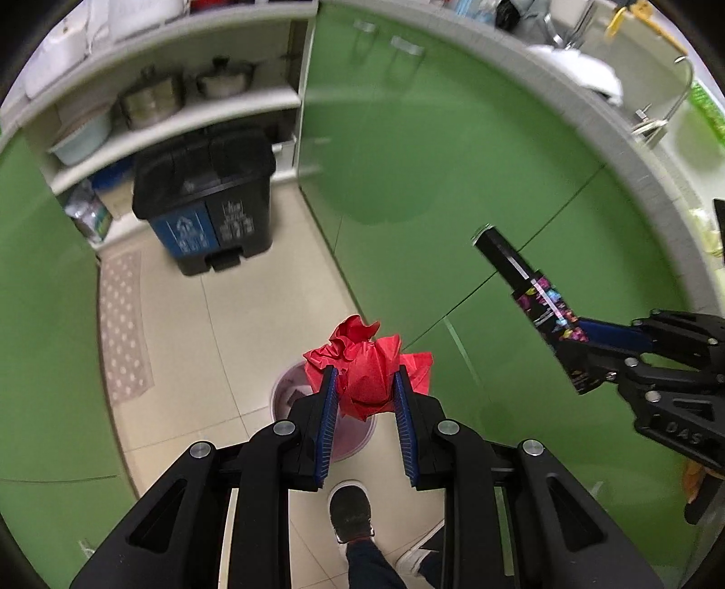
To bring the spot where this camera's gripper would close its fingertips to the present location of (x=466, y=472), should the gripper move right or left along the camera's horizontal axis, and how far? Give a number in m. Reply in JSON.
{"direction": "right", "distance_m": 0.026}

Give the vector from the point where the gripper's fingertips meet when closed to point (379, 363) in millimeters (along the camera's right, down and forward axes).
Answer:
(6, -11, -13)

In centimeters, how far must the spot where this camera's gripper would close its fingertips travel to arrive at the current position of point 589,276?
24.3

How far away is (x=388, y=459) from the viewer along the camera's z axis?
0.727 m

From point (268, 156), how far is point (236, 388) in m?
0.651

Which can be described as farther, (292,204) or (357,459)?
(292,204)

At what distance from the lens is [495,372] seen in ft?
1.286

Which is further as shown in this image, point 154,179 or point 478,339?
point 154,179

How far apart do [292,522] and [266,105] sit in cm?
124.5

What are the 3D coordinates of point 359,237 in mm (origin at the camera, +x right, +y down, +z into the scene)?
(-17, -173, 686)

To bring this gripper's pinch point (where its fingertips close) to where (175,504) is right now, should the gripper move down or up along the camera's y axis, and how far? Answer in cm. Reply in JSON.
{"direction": "down", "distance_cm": 1.7}

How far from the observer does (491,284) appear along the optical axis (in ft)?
1.143

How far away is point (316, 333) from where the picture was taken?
2.775ft

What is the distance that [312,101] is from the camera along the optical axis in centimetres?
64.1

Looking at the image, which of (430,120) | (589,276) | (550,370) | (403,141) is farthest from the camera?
(403,141)

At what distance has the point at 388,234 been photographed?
0.554 meters

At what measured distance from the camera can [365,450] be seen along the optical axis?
728 mm

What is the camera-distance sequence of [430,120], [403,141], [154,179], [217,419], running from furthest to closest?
1. [217,419]
2. [154,179]
3. [403,141]
4. [430,120]

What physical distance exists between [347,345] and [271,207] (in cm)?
104.1

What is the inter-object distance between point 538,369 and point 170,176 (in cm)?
88.3

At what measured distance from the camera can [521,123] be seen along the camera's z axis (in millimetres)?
206

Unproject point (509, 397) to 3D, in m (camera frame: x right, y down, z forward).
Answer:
(0.222, 0.141, 0.376)

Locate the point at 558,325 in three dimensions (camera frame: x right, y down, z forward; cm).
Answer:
(11.1, 1.1, 13.3)

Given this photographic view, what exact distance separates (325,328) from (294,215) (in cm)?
47.3

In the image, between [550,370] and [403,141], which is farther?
[403,141]

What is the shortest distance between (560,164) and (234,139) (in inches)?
31.34

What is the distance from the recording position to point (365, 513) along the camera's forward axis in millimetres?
612
